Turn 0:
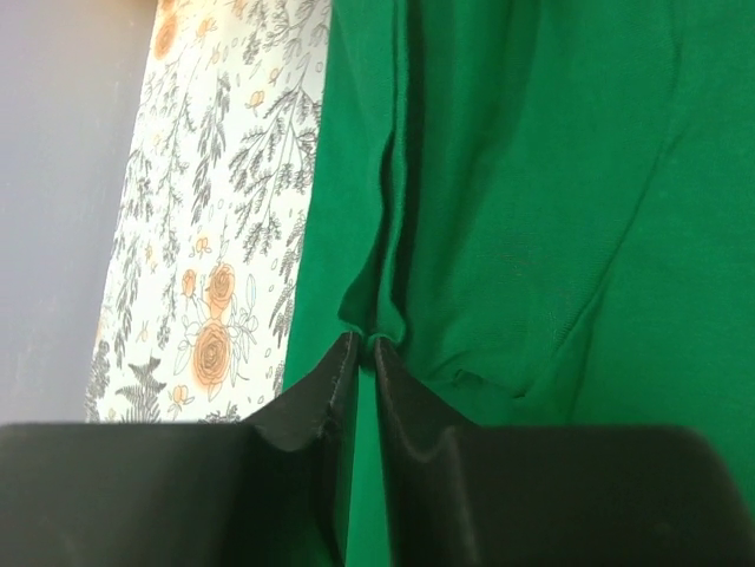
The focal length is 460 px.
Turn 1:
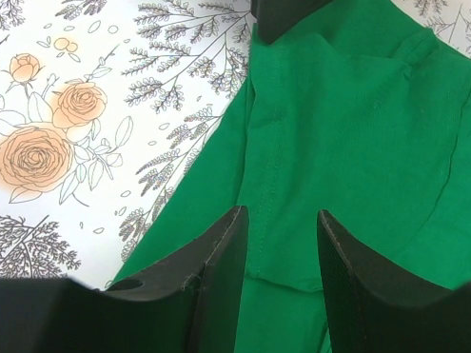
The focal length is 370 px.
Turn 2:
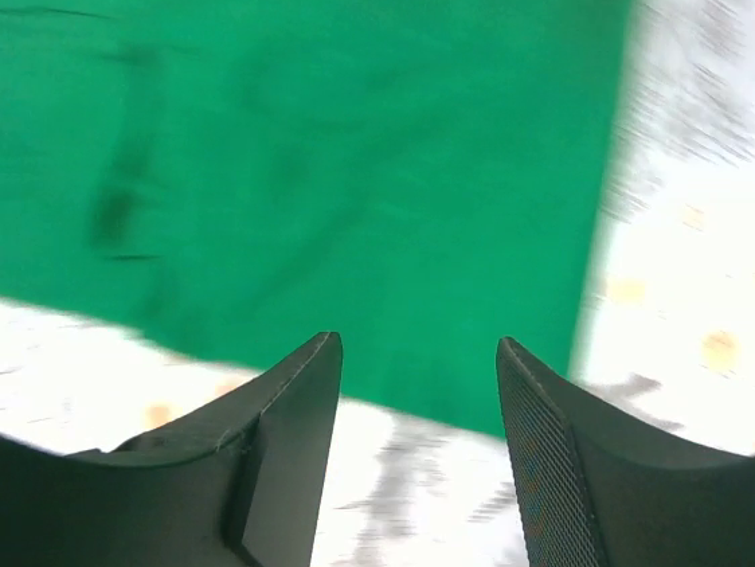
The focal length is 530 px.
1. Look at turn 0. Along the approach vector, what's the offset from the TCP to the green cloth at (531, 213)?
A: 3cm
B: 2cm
A
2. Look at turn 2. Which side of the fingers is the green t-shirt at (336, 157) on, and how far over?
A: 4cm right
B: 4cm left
B
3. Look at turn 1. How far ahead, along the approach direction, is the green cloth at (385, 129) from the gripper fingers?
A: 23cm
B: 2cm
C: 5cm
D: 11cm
D
